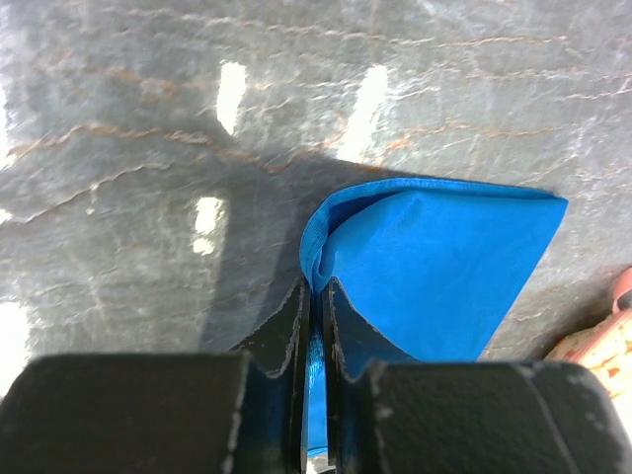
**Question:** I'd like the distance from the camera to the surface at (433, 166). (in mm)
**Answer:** 200 millimetres

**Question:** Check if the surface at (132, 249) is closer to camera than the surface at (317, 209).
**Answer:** Yes

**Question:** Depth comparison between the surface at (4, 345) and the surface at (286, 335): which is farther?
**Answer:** The surface at (4, 345)

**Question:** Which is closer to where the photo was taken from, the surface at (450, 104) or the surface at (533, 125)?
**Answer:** The surface at (450, 104)

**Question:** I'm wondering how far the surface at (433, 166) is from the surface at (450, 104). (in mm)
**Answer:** 32 millimetres

